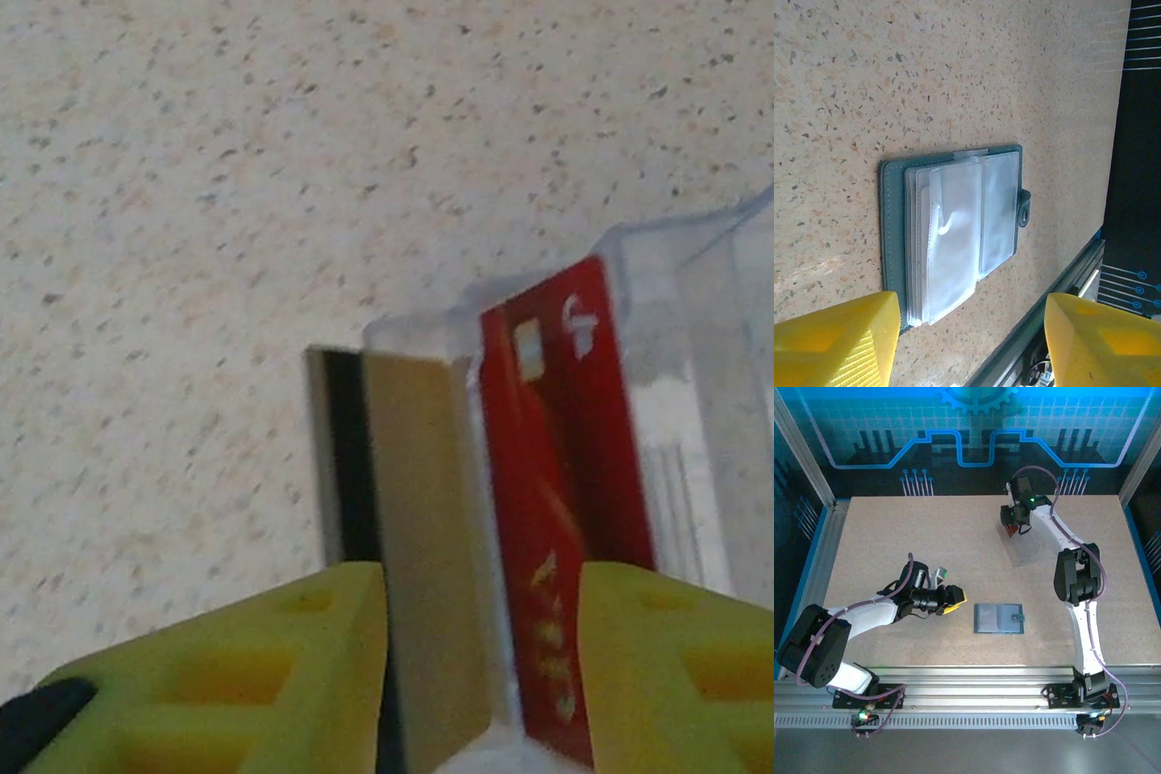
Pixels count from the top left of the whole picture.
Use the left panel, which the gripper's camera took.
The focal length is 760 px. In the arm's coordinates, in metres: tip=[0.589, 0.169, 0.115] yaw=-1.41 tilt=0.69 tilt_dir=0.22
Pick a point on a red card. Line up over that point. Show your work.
Red card: at (554, 426)
Spot straight below the gripper: (496, 559)
Offset right in the picture ≈ 0.011 m
Offset up in the picture ≈ 0.024 m
Picture right, in the arm's axes = (cos(yaw), sin(yaw)) = (cos(-1.41), sin(-1.41)) = (0.160, -0.987)
Picture up, in the arm's axes = (-sin(yaw), cos(yaw)) = (0.987, 0.160)
Move = offset right × picture right + offset up × picture up = 0.011 × (0.160, -0.987) + 0.024 × (0.987, 0.160) = (0.025, -0.007) m
New position = tip + move = (0.589, 0.169) + (0.025, -0.007) = (0.614, 0.162) m
Distance to move = √(0.025² + (-0.007)²) = 0.026 m
Lined up before the move (within 0.02 m)? 0.026 ≥ 0.02, so no
